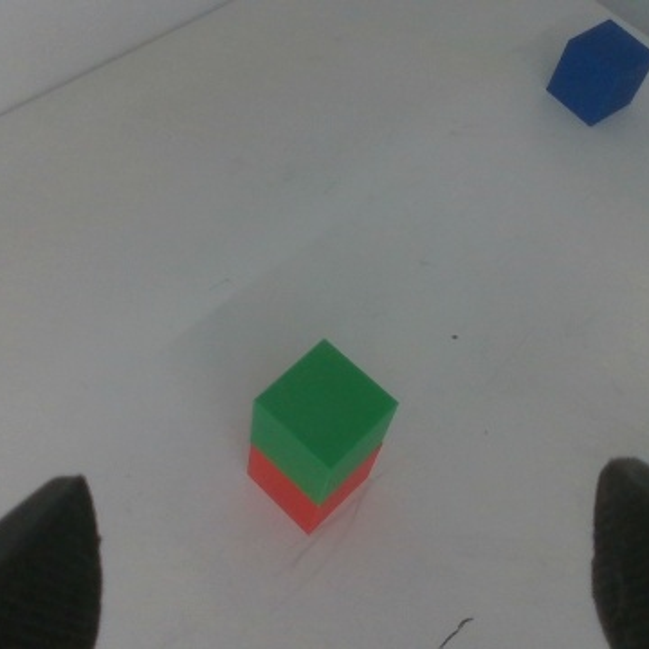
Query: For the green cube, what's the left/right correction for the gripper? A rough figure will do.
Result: left 5 millimeters
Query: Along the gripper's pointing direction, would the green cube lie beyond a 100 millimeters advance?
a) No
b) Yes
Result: b)
